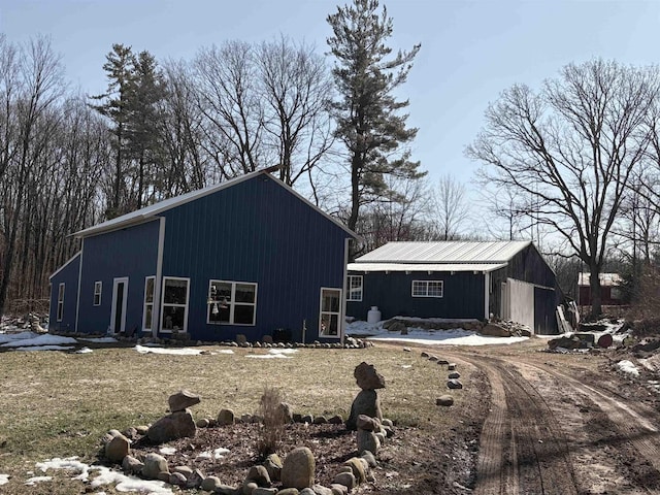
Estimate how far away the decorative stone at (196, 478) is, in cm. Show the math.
Opposite edges: (198, 469), (190, 488)
Real size ≈ 16.8 cm
Size in the image = √((198 - 190)² + (488 - 469)²) = 21 px
Focal length ≈ 640 px
Depth = focal length · real size / size in the image = 640 · 16.8 / 21 = 512.0 cm
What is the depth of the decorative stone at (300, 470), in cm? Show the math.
Opposite edges: (298, 447), (298, 489)
Real size ≈ 33.6 cm
Size in the image = 489 - 447 = 42 px
Depth = focal length · real size / size in the image = 640 · 33.6 / 42 = 512.0 cm
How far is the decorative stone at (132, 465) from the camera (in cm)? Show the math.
Opposite edges: (122, 460), (142, 469)
Real size ≈ 18.6 cm
Size in the image = √((142 - 122)² + (469 - 460)²) = 22 px
Depth = focal length · real size / size in the image = 640 · 18.6 / 22 = 541.1 cm
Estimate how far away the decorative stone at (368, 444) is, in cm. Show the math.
Opposite edges: (373, 431), (373, 454)
Real size ≈ 22.6 cm
Size in the image = 454 - 431 = 23 px
Depth = focal length · real size / size in the image = 640 · 22.6 / 23 = 628.9 cm
